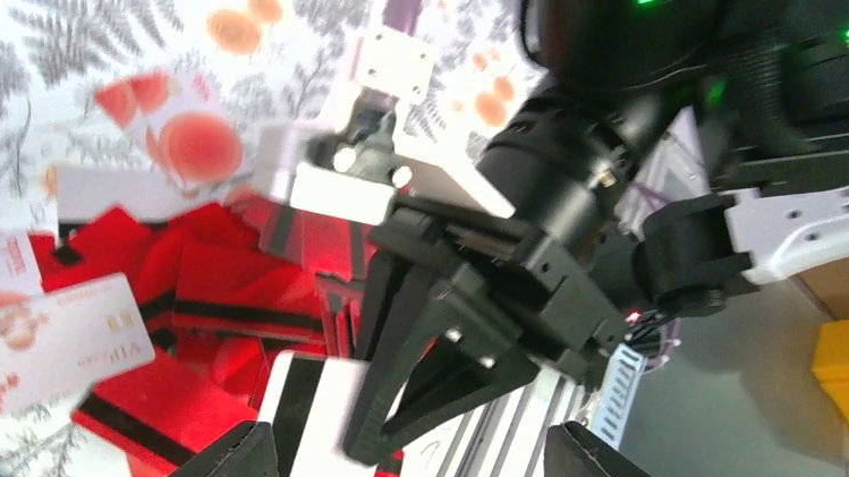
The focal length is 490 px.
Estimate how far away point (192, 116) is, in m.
0.341
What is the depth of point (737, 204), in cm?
35.3
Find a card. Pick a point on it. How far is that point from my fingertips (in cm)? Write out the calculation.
Where the fingertips would meet: at (412, 447), depth ≈ 9.5 cm
Card: at (32, 350), depth ≈ 25.9 cm
Forward = object depth - fingertip depth = 25.9 - 9.5 = 16.4 cm
Right of the fingertips ≈ -20.0 cm
Down from the fingertips ≈ 0.8 cm
Distance = sqrt(forward^2 + right^2 + down^2) = sqrt(16.4^2 + (-20.0)^2 + 0.8^2) = 25.9 cm
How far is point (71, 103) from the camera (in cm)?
30.5
